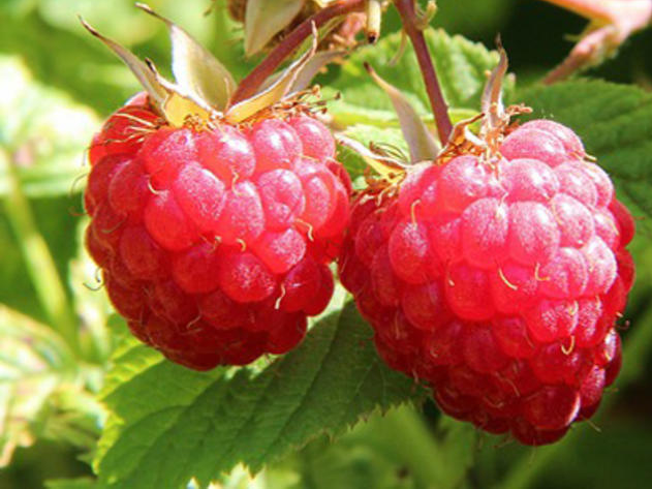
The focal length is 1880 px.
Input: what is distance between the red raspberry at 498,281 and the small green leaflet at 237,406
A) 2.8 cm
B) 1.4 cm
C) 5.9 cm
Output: A
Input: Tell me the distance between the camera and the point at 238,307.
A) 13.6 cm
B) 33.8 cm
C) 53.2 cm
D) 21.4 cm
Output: A
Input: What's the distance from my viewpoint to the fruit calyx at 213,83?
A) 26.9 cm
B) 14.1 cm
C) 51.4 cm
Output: B
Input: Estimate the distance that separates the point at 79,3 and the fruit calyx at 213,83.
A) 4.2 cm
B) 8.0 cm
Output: B
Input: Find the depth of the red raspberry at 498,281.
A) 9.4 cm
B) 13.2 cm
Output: B
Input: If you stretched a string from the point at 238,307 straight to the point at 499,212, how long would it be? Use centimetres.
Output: 2.0 cm
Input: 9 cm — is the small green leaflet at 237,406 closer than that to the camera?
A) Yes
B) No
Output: B
